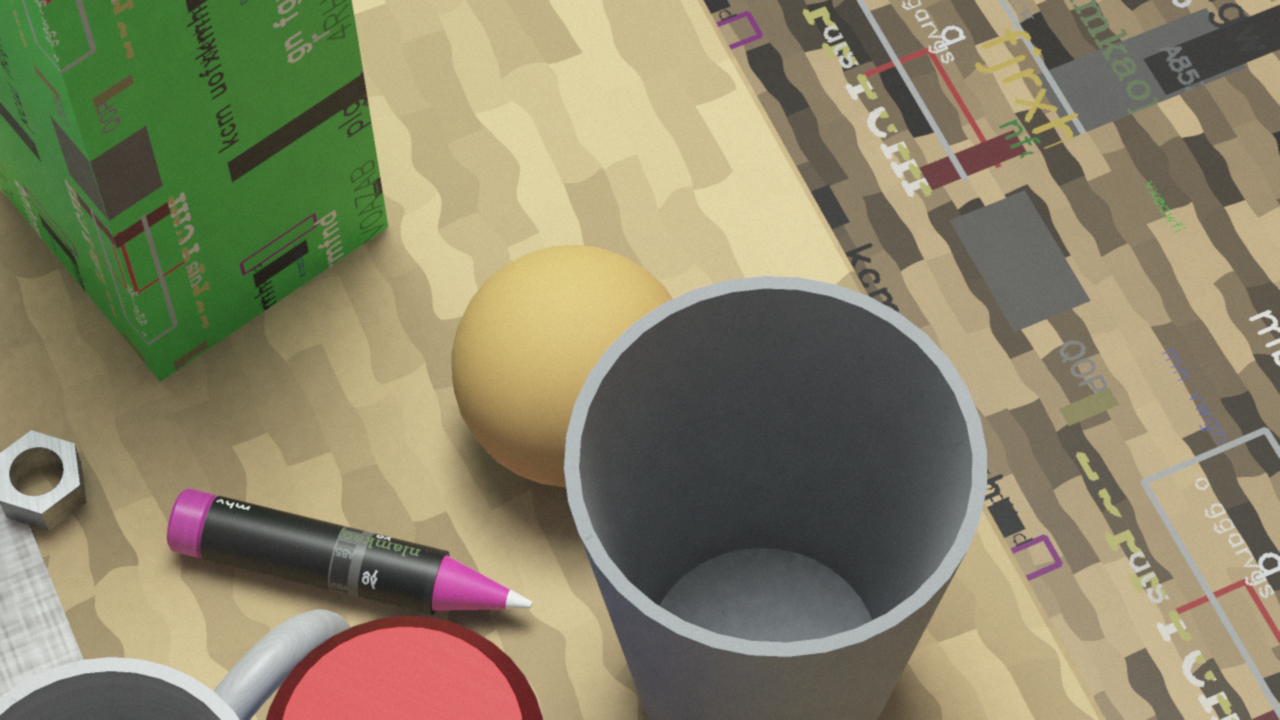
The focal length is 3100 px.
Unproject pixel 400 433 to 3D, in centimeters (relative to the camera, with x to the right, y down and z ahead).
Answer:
(-5.8, 1.8, 75.0)

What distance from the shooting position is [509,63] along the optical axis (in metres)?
0.80

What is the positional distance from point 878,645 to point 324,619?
0.401ft

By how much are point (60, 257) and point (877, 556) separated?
21.9cm

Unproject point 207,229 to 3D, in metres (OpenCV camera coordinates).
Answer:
(-0.100, -0.030, 0.719)

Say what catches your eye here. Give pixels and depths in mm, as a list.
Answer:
- cup [773,497]: 712 mm
- marker [330,556]: 719 mm

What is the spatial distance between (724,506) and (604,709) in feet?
0.18

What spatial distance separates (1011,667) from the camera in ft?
2.36

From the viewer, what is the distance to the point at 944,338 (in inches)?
63.86

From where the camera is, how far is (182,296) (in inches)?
28.87

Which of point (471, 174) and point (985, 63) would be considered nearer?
point (471, 174)

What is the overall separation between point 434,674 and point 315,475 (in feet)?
0.58

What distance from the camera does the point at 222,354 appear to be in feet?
2.50

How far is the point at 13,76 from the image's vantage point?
680 millimetres

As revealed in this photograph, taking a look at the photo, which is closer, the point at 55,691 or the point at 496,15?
the point at 55,691

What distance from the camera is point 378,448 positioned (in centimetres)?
74.8

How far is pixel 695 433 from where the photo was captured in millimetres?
684
